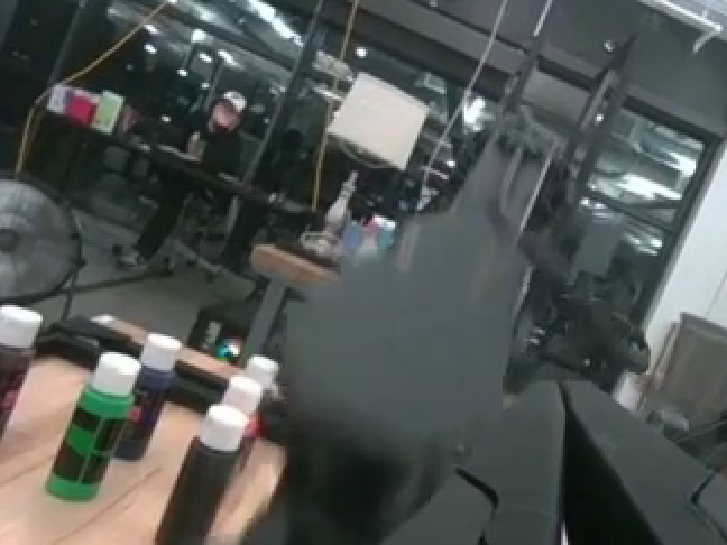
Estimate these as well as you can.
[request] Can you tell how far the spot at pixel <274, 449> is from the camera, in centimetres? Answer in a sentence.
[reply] From the viewpoint of this photo, the spot at pixel <274, 449> is 75.9 cm away.
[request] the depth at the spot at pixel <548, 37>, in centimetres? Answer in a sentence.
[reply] From the viewpoint of this photo, the spot at pixel <548, 37> is 462.8 cm away.
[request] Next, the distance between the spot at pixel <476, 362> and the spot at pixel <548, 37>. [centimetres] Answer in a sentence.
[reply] The Euclidean distance from the spot at pixel <476, 362> to the spot at pixel <548, 37> measures 483.8 cm.
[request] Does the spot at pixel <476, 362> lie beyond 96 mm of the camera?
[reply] Yes.
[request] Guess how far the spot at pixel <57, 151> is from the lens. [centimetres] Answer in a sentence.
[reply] The spot at pixel <57, 151> is at a depth of 461.5 cm.
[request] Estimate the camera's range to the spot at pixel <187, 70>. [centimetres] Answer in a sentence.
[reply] The spot at pixel <187, 70> sits 473.3 cm from the camera.
